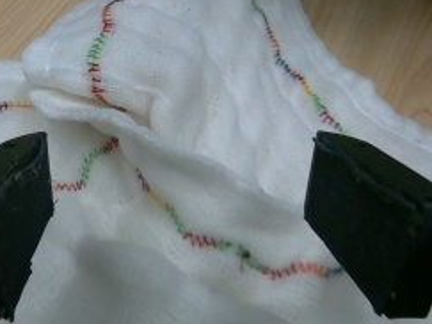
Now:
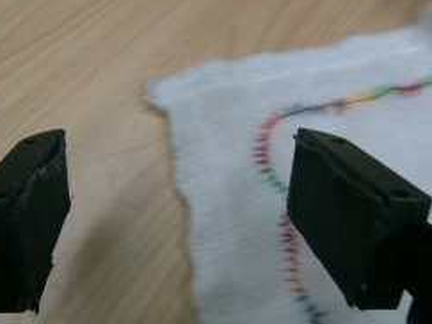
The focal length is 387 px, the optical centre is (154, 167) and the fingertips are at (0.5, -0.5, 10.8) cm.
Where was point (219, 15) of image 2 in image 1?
out of view
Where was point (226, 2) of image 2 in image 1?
out of view
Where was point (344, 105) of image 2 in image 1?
[8, 107]
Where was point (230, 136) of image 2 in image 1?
out of view
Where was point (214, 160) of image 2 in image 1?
out of view
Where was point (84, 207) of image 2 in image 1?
out of view
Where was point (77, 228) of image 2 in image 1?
out of view
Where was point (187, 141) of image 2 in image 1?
out of view
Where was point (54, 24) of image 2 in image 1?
out of view
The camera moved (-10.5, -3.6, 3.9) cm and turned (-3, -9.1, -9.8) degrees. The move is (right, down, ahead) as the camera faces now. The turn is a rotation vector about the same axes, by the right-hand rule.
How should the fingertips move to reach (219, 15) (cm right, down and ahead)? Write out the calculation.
Match in image 1: out of view, so can't triangulate
Estimated depth ~ 15.9 cm
Right of the camera = (x - centre x) * depth / focal length = (219 - 154) * 15.9 / 387 = 2.7 cm
Down from the camera = (y - centre y) * depth / focal length = (15 - 167) * 15.9 / 387 = -6.2 cm
Offset = (right, down, depth) - fingertips = (2.7, -6.2, 15.9) - (0.5, -0.5, 10.8) = (2.2, -5.7, 5.1) cm
Between the fingers? no
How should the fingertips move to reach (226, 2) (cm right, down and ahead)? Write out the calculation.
Match in image 1: out of view, so can't triangulate
Estimated depth ~ 16.2 cm
Right of the camera = (x - centre x) * depth / focal length = (226 - 154) * 16.2 / 387 = 3.0 cm
Down from the camera = (y - centre y) * depth / focal length = (2 - 167) * 16.2 / 387 = -6.9 cm
Offset = (right, down, depth) - fingertips = (3.0, -6.9, 16.2) - (0.5, -0.5, 10.8) = (2.5, -6.4, 5.4) cm
Between the fingers? no
